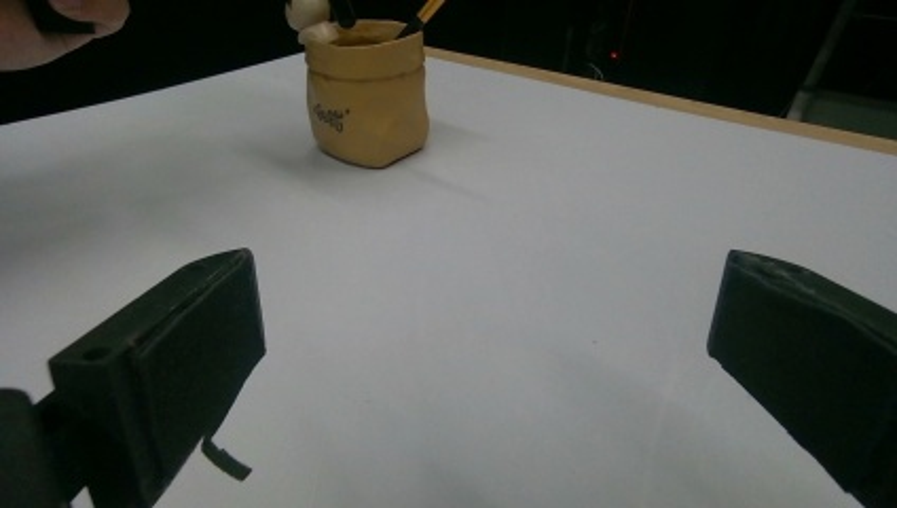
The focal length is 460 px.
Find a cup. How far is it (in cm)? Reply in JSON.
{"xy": [369, 119], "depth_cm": 28.3}
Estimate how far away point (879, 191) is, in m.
0.265
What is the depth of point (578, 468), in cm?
14.0
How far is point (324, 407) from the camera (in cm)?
16.0
